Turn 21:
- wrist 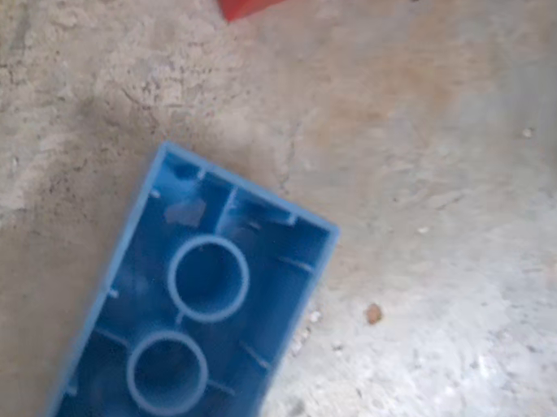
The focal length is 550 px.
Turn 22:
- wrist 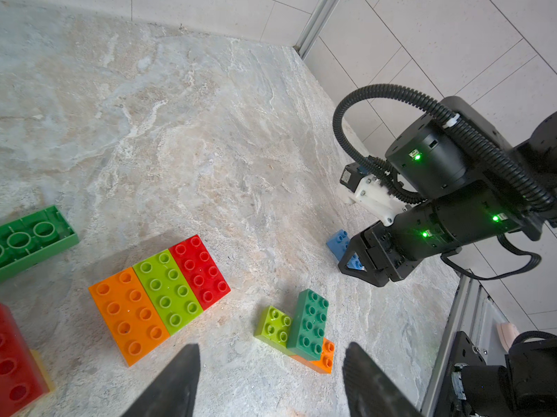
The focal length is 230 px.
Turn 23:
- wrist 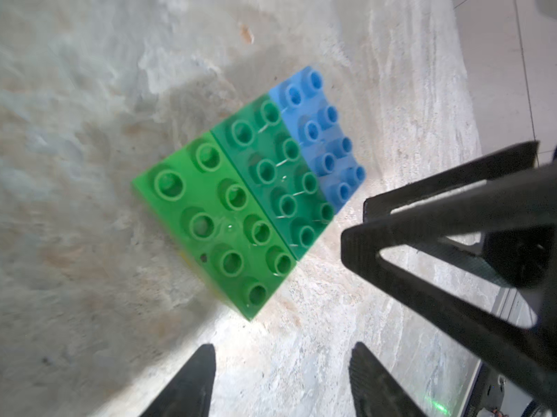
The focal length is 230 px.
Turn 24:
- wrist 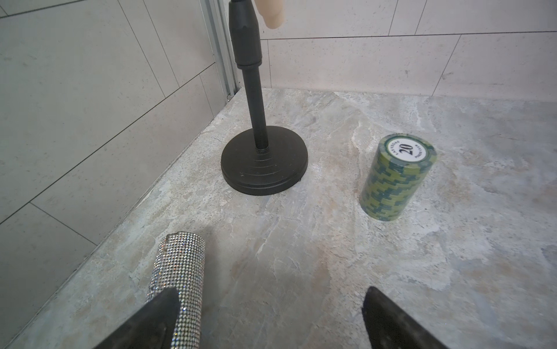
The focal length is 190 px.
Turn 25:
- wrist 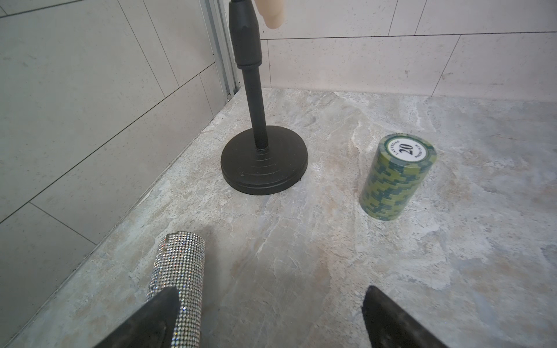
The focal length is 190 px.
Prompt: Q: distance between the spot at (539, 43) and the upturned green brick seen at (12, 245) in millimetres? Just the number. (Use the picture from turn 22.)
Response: 800

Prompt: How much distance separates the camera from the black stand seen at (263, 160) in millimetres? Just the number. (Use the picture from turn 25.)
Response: 238

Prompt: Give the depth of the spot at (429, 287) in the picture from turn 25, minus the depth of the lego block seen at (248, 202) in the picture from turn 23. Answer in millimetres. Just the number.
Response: 44

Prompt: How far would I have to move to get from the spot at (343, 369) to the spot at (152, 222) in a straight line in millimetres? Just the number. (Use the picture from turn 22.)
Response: 234

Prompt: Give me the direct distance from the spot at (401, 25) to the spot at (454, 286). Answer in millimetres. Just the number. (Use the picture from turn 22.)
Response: 568

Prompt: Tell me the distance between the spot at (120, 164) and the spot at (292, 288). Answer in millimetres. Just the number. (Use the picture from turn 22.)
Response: 248

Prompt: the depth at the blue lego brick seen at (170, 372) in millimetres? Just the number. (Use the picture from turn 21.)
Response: 91

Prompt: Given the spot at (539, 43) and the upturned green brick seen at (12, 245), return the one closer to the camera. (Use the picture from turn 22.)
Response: upturned green brick seen at (12, 245)

